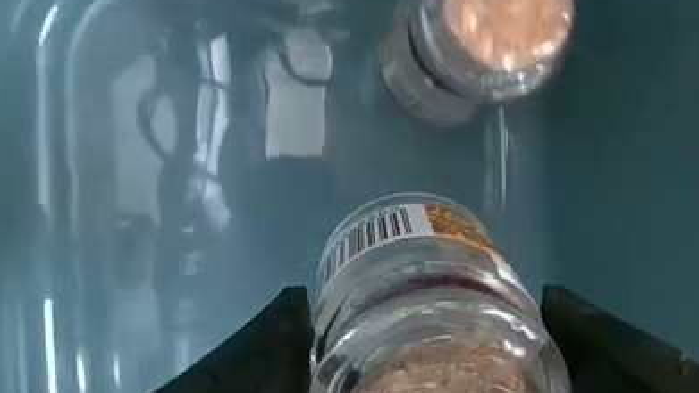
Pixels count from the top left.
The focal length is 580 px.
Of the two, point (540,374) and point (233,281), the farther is point (233,281).
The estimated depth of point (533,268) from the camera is 19.4 centimeters.
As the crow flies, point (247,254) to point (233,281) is 0.9 centimeters.
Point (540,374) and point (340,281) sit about 3.5 centimeters from each other.
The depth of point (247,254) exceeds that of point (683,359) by 11.1 centimeters.
